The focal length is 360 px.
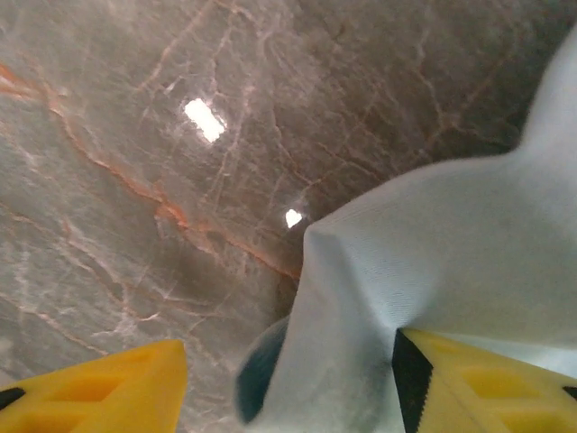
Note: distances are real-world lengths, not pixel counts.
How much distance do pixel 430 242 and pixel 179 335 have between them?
8.1cm

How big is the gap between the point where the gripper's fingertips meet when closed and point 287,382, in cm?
1.0

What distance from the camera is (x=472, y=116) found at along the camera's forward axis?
66 millimetres

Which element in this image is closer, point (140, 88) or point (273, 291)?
point (140, 88)

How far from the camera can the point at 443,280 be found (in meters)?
0.080

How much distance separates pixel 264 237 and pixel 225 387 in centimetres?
6.4

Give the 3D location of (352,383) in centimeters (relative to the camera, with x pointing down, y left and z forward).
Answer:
(4.4, -1.8, 9.3)

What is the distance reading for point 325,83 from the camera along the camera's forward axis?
69 millimetres

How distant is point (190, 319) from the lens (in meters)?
0.108

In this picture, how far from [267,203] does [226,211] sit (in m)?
0.011

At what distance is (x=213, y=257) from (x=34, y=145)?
53 millimetres

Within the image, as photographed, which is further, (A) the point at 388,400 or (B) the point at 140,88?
(A) the point at 388,400

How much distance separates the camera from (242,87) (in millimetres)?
72

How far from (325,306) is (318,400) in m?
0.029

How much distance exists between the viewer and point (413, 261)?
8.0 cm

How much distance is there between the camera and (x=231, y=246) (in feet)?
0.301

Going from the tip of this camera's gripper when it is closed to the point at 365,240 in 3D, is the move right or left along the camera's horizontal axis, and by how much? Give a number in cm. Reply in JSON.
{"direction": "right", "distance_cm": 1.7}

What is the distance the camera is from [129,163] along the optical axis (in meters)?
0.085

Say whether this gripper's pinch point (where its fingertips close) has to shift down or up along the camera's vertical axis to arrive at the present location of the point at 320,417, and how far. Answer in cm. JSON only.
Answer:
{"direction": "down", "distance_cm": 2.0}

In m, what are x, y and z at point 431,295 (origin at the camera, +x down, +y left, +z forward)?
(0.018, -0.034, 0.083)

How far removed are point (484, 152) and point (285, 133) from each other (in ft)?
0.131

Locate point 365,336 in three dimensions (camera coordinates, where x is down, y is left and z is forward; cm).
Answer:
(3.0, -2.0, 8.9)

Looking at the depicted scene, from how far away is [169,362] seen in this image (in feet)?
0.273

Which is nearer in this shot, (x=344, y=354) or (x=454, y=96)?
(x=454, y=96)

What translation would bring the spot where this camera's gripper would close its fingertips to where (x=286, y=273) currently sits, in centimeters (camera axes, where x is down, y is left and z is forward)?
(-2.0, 0.1, -0.1)
